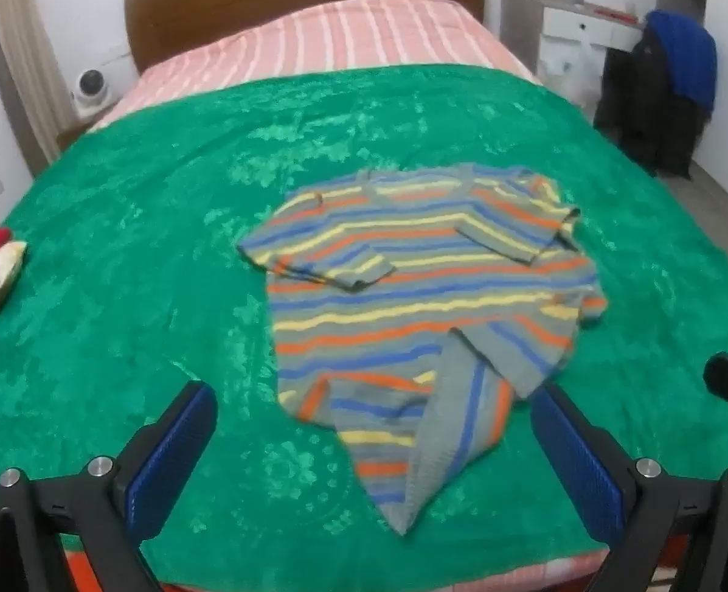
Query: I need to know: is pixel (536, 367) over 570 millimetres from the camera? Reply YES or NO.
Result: NO
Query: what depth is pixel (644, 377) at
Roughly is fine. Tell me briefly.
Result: It's roughly 294 millimetres from the lens.
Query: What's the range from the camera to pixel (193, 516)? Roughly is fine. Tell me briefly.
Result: Roughly 267 millimetres.
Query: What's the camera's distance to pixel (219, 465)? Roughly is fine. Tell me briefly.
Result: 303 millimetres.
